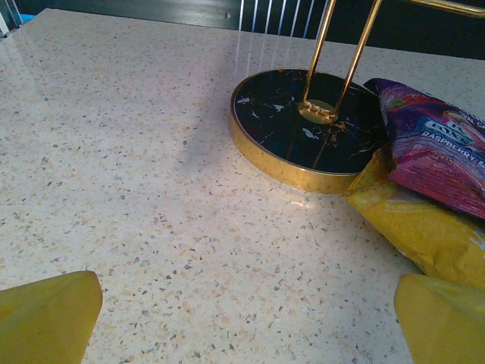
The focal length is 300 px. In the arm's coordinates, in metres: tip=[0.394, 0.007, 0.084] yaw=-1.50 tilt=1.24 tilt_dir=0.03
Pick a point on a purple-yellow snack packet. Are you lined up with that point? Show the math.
Purple-yellow snack packet: at (436, 138)
Where the gripper would land, going straight down: (228, 352)
Gap right in the image ≈ 0.113 m
Gap up in the image ≈ 0.100 m
Image right, in the arm's axes = (cos(yaw), sin(yaw)) = (cos(-1.50), sin(-1.50)) = (0.071, -0.997)
Image up, in the arm's axes = (-sin(yaw), cos(yaw)) = (0.997, 0.071)
Move = gap right * image right + gap up * image up = 0.113 * (0.071, -0.997) + 0.100 * (0.997, 0.071) = (0.108, -0.106) m
Target = tip + move = (0.394, 0.007) + (0.108, -0.106) = (0.502, -0.099) m
Distance to move = sqrt(0.108^2 + (-0.106)^2) = 0.151 m
Lined up (within 0.02 m)? 0.151 >= 0.02, so no
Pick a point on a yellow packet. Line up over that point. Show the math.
Yellow packet: at (443, 240)
Where the gripper would land, going straight down: (228, 352)
Gap right in the image ≈ 0.117 m
Gap up in the image ≈ 0.052 m
Image right, in the arm's axes = (cos(yaw), sin(yaw)) = (cos(-1.50), sin(-1.50)) = (0.071, -0.997)
Image up, in the arm's axes = (-sin(yaw), cos(yaw)) = (0.997, 0.071)
Move = gap right * image right + gap up * image up = 0.117 * (0.071, -0.997) + 0.052 * (0.997, 0.071) = (0.060, -0.113) m
Target = tip + move = (0.394, 0.007) + (0.060, -0.113) = (0.454, -0.106) m
Distance to move = sqrt(0.060^2 + (-0.113)^2) = 0.128 m
Lined up before moving (within 0.02 m)? 0.128 >= 0.02, so no
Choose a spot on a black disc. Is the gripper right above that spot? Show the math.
Black disc: at (341, 147)
Where the gripper would land, going straight down: (228, 352)
Gap right in the image ≈ 0.079 m
Gap up in the image ≈ 0.140 m
Image right, in the arm's axes = (cos(yaw), sin(yaw)) = (cos(-1.50), sin(-1.50)) = (0.071, -0.997)
Image up, in the arm's axes = (-sin(yaw), cos(yaw)) = (0.997, 0.071)
Move = gap right * image right + gap up * image up = 0.079 * (0.071, -0.997) + 0.140 * (0.997, 0.071) = (0.145, -0.069) m
Target = tip + move = (0.394, 0.007) + (0.145, -0.069) = (0.539, -0.062) m
Distance to move = sqrt(0.145^2 + (-0.069)^2) = 0.161 m
Lined up (within 0.02 m)? 0.161 >= 0.02, so no
